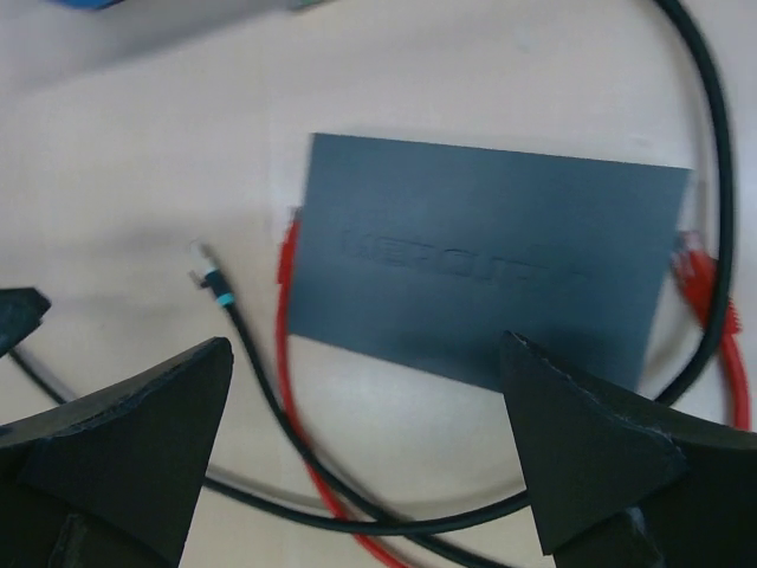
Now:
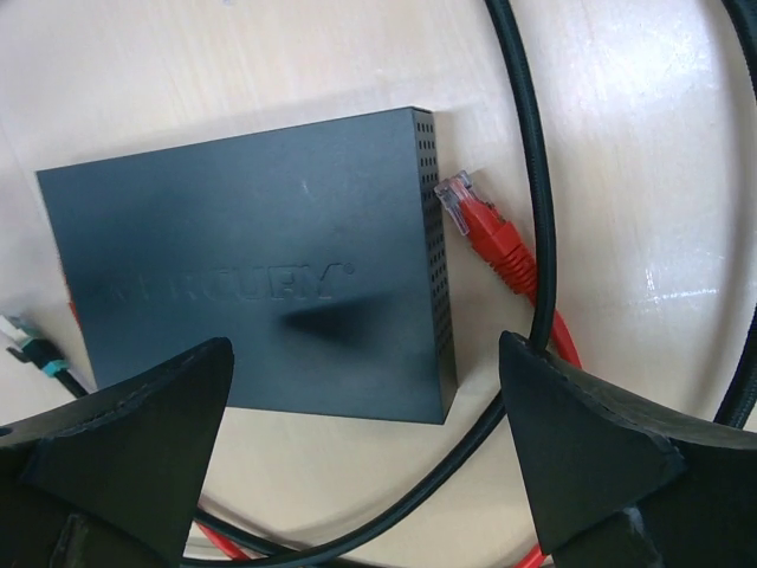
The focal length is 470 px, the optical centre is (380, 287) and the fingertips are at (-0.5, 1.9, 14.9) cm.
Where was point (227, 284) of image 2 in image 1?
[463, 265]
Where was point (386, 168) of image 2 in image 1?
[650, 210]
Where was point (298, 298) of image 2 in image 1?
[529, 293]
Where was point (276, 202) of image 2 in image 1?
[537, 211]
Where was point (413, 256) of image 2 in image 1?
[650, 282]
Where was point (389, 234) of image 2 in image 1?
[634, 261]
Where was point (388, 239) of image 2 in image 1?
[632, 264]
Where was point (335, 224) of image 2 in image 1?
[587, 241]
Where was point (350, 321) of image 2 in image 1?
[572, 322]
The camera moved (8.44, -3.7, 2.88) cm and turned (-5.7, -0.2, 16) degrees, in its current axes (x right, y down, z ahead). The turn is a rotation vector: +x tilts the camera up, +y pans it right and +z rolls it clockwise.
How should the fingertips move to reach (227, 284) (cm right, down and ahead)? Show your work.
Match in image 1: (463, 265)
Lens distortion: small
With the camera's turn undone = (463, 265) rotated by (5.7, 0.2, -16) degrees = (450, 196)
Shift in x = 450 - 227 = 223 px
Pixels from centre = 450 - 380 = 70 px
Depth = (focal length * move right - pixels from centre * move ahead) / shift = (470 * 8.44 - 70 * 2.88) / 223 = (3966.8 - 201.6) / 223 = 3765.2 / 223 = 16.9 cm
Right of the camera = (x - centre x) * depth / focal length = (227 - 380) * 16.9 / 470 = -5.5 cm
Down from the camera = (y - centre y) * depth / focal length = (284 - 287) * 16.9 / 470 = -0.1 cm
From the fingertips = (right, down, depth) - fingertips = (-5.5, -0.1, 16.9) - (-0.5, 1.9, 14.9) = (-5.0, -2.0, 2.0) cm
Between the fingers? no
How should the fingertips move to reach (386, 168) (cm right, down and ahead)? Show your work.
Match in image 1: (650, 210)
Lens distortion: small
With the camera's turn undone = (650, 210) rotated by (5.7, 0.2, -16) degrees = (621, 87)
Shift in x = 621 - 386 = 235 px
Pixels from centre = 621 - 380 = 241 px
Depth = (focal length * move right - pixels from centre * move ahead) / shift = (470 * 8.44 - 241 * 2.88) / 235 = (3966.8 - 694.08) / 235 = 3272.72 / 235 = 13.9 cm
Right of the camera = (x - centre x) * depth / focal length = (386 - 380) * 13.9 / 470 = 0.2 cm
Down from the camera = (y - centre y) * depth / focal length = (168 - 287) * 13.9 / 470 = -3.5 cm
From the fingertips = (right, down, depth) - fingertips = (0.2, -3.5, 13.9) - (-0.5, 1.9, 14.9) = (0.7, -5.4, -1.0) cm
Between the fingers? no
